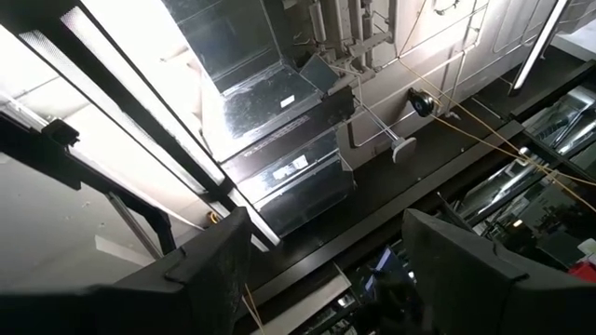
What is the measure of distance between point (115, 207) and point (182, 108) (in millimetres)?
1352

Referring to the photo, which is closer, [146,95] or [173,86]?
[146,95]

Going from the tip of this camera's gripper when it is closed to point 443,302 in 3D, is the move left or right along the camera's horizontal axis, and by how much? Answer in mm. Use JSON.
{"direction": "right", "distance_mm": 27}

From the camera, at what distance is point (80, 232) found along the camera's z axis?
232.2 centimetres

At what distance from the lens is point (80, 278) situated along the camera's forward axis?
260.2 centimetres

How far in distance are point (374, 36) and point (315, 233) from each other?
2157 mm

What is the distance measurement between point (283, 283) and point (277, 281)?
0.07 m

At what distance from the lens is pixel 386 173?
11.704ft

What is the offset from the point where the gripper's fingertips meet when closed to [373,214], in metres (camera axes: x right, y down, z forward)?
(0.787, 0.511, 3.330)

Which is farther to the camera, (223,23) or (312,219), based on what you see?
(312,219)

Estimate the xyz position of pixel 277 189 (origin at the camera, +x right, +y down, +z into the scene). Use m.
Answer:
(-0.234, 0.194, 2.743)

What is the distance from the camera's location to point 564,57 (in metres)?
3.65

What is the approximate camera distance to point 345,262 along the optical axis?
340.0cm

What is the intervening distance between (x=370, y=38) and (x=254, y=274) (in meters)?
2.71

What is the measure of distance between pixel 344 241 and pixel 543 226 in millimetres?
2300

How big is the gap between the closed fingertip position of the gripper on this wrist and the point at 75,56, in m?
1.21

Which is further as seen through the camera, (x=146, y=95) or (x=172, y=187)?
(x=172, y=187)

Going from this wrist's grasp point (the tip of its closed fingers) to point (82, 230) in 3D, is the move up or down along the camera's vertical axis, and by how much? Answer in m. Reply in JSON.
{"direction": "down", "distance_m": 0.466}

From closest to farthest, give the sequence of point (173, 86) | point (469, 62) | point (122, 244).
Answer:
1. point (173, 86)
2. point (122, 244)
3. point (469, 62)

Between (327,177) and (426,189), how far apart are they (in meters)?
1.25

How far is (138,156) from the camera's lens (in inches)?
89.55

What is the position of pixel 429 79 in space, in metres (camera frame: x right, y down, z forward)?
(1.356, -0.953, 3.240)

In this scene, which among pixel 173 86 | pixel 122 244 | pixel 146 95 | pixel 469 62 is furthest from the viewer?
pixel 469 62

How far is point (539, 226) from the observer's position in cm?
344.1

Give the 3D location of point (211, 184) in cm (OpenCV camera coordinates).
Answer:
(-55.0, 10.0, 180.4)

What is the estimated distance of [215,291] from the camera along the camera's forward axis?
0.238ft

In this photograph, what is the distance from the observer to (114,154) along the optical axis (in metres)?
2.15
